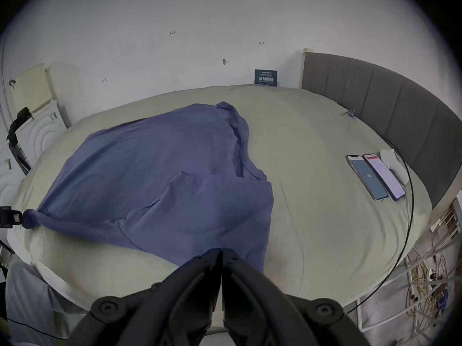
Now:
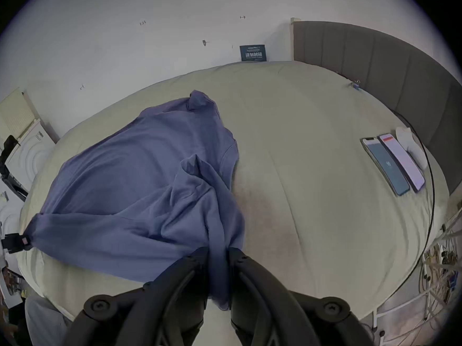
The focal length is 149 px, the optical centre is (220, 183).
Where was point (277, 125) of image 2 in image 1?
[280, 139]
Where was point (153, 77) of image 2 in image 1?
[173, 85]
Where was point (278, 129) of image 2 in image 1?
[280, 141]
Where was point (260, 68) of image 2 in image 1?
[271, 92]
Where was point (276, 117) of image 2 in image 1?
[280, 132]
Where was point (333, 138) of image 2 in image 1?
[323, 152]
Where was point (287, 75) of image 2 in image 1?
[293, 100]
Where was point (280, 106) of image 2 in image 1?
[283, 125]
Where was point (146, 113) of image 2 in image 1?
[173, 114]
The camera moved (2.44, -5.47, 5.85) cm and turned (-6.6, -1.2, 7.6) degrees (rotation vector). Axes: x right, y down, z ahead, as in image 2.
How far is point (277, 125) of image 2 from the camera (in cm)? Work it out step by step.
Match in image 1: (280, 139)
Lens distortion: too large to triangulate
Depth ≈ 26.1 cm
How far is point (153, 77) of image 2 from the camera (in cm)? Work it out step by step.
Match in image 1: (173, 85)
Lens distortion: too large to triangulate
Depth ≈ 77.6 cm
